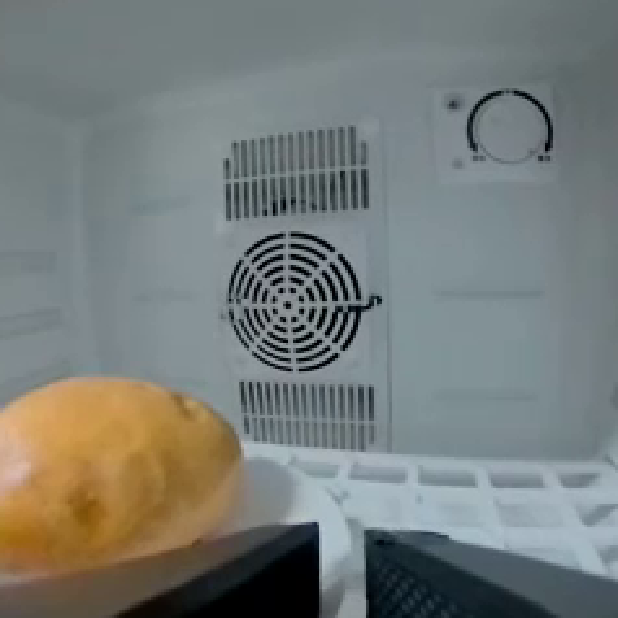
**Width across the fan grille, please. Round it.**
About 3 inches.

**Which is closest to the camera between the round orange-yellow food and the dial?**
The round orange-yellow food.

